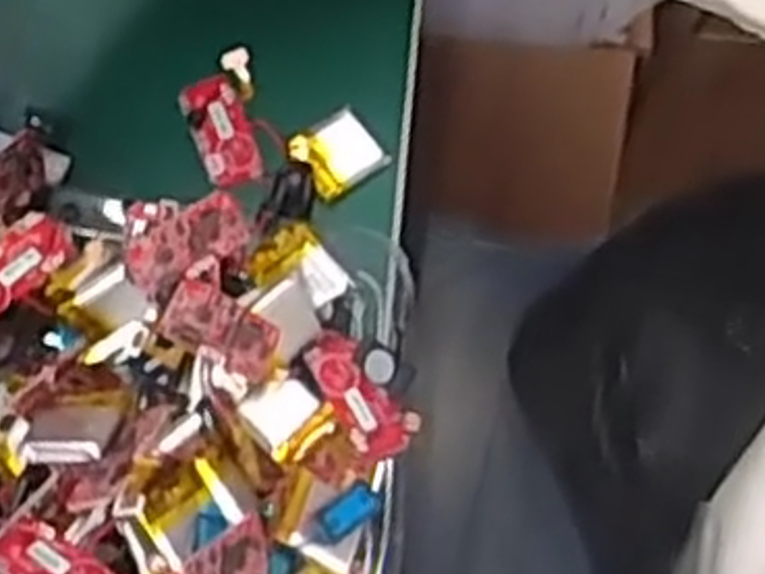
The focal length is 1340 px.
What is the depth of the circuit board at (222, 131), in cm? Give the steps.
Endpoints: (203, 77), (247, 186)
Actual size ≈ 3.0 cm
Size in the image = √((247 − 203)² + (186 − 77)²) = 118 px
Distance from the camera = focal length × actual size / size in the image = 1340 × 3.0 / 118 = 34.1 cm
